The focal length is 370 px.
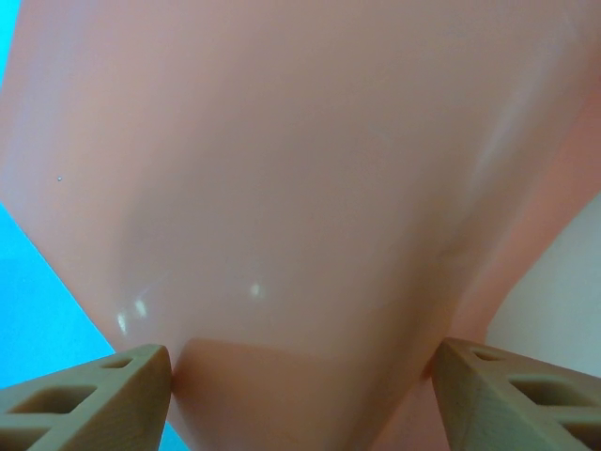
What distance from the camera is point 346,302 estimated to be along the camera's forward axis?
0.279 feet

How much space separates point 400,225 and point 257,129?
0.044 m

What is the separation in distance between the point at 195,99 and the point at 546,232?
0.360ft

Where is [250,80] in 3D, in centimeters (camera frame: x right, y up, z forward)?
(-1.2, 3.8, 9.7)

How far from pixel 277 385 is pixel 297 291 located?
2.3 centimetres

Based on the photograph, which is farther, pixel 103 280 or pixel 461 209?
pixel 103 280

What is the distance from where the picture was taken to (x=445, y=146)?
0.270 feet

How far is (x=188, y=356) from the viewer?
0.096m

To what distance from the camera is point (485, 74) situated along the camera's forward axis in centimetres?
8.0

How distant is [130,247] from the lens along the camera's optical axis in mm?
111

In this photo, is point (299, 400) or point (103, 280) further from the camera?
point (103, 280)

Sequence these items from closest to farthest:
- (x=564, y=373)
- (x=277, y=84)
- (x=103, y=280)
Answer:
(x=564, y=373), (x=277, y=84), (x=103, y=280)

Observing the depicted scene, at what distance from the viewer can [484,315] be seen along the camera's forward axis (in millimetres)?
114

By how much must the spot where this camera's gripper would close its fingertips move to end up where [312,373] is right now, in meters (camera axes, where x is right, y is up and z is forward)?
(0.003, -0.001, -0.008)

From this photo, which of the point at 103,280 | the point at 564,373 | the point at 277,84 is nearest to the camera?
the point at 564,373

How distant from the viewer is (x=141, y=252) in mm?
109

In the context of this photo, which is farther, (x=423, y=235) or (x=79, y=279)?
(x=79, y=279)

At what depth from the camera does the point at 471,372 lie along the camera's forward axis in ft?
0.242

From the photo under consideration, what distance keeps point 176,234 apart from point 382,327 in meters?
0.060

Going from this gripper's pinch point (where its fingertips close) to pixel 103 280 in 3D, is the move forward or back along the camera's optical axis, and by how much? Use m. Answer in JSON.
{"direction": "forward", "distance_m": 0.026}

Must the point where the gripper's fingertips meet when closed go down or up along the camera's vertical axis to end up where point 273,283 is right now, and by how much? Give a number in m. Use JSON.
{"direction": "up", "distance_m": 0.020}

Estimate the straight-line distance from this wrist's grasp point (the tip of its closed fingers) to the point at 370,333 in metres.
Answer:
0.021

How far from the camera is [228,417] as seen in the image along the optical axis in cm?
9.1

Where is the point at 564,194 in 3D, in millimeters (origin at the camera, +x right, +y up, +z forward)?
(77, 8, 105)

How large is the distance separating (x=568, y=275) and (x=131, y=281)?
0.428ft

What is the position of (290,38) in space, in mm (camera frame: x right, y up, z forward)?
(-2, 48, 95)

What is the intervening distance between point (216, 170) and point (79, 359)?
22.1 cm
